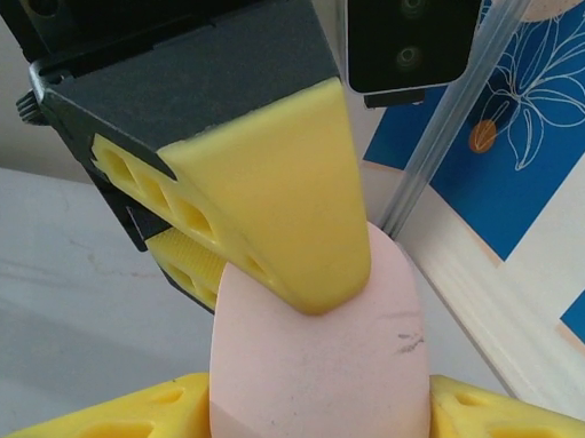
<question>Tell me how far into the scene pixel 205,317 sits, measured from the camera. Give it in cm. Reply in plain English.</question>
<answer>In camera coordinates, pixel 205,317 has a depth of 54.2 cm.</answer>
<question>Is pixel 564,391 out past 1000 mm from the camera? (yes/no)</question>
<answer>No</answer>
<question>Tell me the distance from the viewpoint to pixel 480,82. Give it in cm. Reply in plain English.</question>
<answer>In camera coordinates, pixel 480,82 has a depth of 79.7 cm.</answer>
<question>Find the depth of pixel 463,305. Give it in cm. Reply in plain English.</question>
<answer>In camera coordinates, pixel 463,305 has a depth of 75.1 cm.</answer>
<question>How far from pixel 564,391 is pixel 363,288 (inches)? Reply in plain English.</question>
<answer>The actual distance between pixel 363,288 and pixel 564,391 is close to 24.8 in.</answer>
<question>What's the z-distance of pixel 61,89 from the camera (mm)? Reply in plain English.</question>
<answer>The distance between the lens and pixel 61,89 is 89 mm.</answer>
